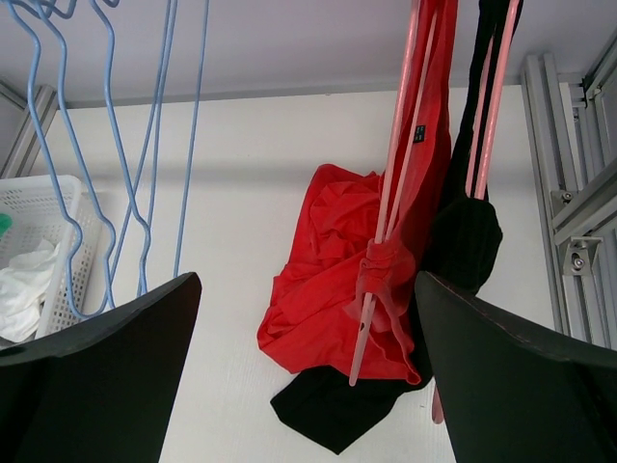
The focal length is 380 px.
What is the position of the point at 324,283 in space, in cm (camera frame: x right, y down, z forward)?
(2.1, 6.6, 53.4)

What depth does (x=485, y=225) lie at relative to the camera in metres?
0.187

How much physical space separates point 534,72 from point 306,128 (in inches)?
15.18

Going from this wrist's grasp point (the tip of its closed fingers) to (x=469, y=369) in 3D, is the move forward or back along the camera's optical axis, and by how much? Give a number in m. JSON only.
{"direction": "back", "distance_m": 0.048}

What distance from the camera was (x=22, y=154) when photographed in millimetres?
802

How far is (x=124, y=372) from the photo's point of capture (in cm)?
9.1

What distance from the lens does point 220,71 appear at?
28.72 inches

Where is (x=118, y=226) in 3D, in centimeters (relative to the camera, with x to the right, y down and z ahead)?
(-36.3, -1.9, 70.8)

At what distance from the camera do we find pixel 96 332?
0.087m

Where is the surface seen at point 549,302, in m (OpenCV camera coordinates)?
(0.326, 0.089, 0.506)

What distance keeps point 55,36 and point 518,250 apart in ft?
2.893

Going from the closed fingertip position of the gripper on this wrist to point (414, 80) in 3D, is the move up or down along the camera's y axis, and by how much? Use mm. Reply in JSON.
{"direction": "up", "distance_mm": 154}

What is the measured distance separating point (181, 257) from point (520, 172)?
1.871 feet

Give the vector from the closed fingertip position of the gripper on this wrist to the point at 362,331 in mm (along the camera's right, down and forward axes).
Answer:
(31, 37, 65)

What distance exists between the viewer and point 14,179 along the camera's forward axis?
26.04 inches

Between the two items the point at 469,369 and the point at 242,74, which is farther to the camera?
the point at 242,74

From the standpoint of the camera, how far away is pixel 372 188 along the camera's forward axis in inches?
23.40

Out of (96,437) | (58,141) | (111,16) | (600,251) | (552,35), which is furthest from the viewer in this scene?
(58,141)

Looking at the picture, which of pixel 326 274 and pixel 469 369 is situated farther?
pixel 326 274

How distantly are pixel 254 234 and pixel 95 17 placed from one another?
468mm

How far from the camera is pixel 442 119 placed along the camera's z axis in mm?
341

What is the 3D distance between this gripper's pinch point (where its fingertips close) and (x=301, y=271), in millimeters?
424

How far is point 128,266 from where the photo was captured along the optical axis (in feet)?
2.201

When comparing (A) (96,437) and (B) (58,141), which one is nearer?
(A) (96,437)

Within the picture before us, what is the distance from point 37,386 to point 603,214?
495 millimetres

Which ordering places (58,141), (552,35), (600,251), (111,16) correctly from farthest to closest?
(58,141), (111,16), (552,35), (600,251)

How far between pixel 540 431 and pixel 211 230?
0.630 m
